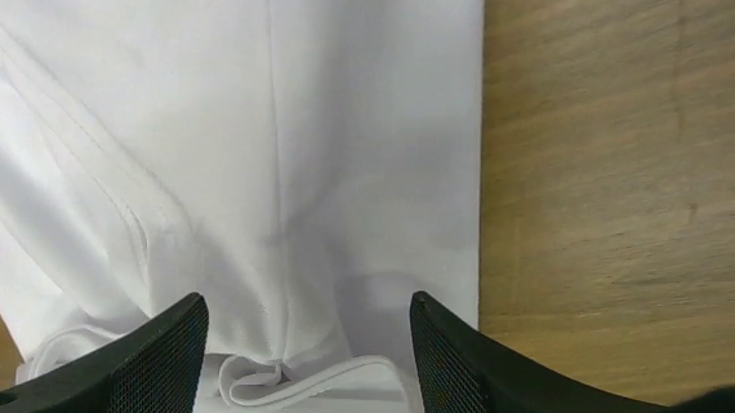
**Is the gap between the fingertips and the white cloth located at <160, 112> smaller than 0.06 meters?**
No.

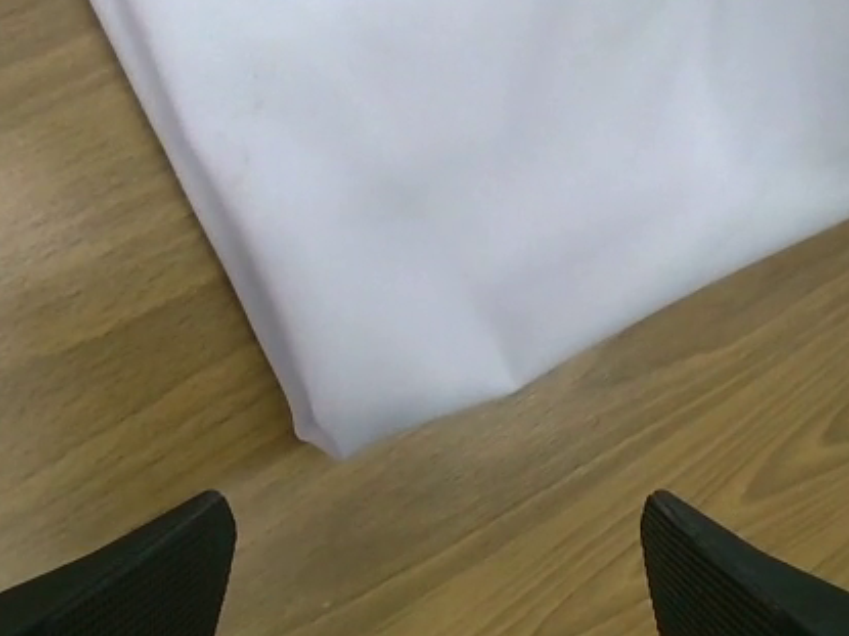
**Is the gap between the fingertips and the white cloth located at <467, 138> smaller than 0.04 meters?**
No.

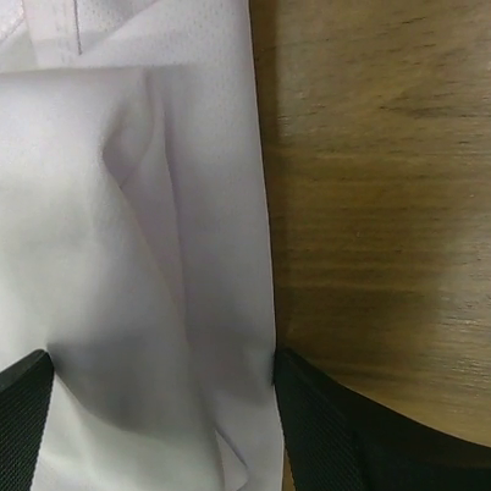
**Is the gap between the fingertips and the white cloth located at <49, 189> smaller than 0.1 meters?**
Yes.

